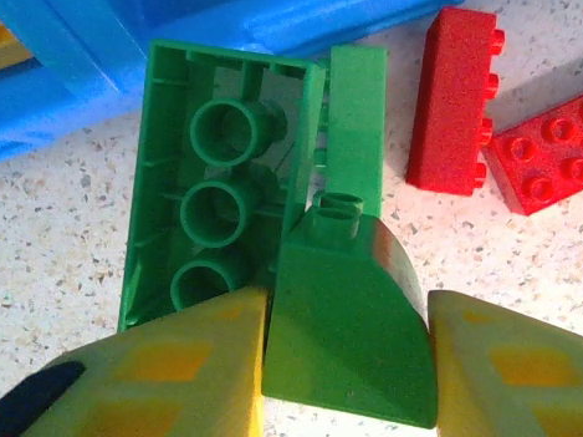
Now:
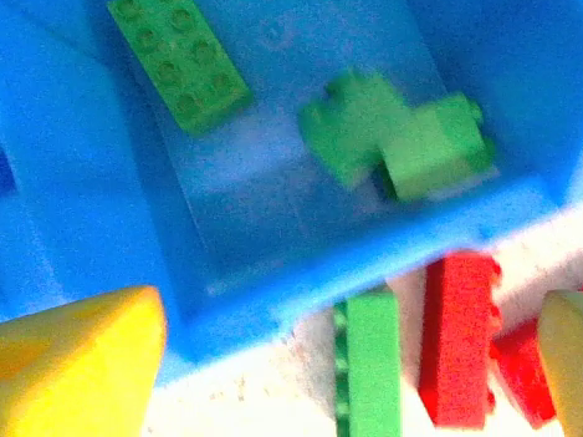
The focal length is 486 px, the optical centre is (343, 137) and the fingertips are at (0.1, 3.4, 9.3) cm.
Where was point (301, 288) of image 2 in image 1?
[279, 3]
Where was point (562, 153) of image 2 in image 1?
out of view
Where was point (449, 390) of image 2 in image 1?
[436, 151]
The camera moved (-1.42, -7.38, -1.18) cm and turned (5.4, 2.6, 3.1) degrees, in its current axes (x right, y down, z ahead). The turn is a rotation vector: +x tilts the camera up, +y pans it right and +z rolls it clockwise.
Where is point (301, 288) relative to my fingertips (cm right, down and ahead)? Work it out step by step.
Match in image 1: (279, 3)
Lens distortion: small
Corrected for the turn = (279, 3) rotated by (-5.4, -2.6, -3.1) degrees = (252, 55)
Disparity in y = 55 - 288 = -233 px
Pixels from centre = 55 - 137 = -82 px
Depth = (focal length * move down - pixels from centre * move ahead) / disparity = (486 * (-7.38) - (-82) * (-1.18)) / (-233) = (-3586.68 - 96.76) / (-233) = -3683.44 / (-233) = 15.8 cm
Right of the camera = (x - centre x) * depth / focal length = (301 - 343) * 15.8 / 486 = -1.4 cm
Down from the camera = (y - centre y) * depth / focal length = (288 - 137) * 15.8 / 486 = 4.9 cm
From the fingertips = (right, down, depth) - fingertips = (-1.4, 4.9, 15.8) - (0.1, 3.4, 9.3) = (-1.5, 1.5, 6.5) cm
Between the fingers? no
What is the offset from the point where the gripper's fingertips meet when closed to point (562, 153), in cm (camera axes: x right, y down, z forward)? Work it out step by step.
Match in image 1: out of view, so can't triangulate
Depth ≈ 14.4 cm
Right of the camera = (x - centre x) * depth / focal length = (562 - 343) * 14.4 / 486 = 6.5 cm
Down from the camera = (y - centre y) * depth / focal length = (153 - 137) * 14.4 / 486 = 0.5 cm
From the fingertips = (right, down, depth) - fingertips = (6.5, 0.5, 14.4) - (0.1, 3.4, 9.3) = (6.4, -2.9, 5.1) cm
Between the fingers? no
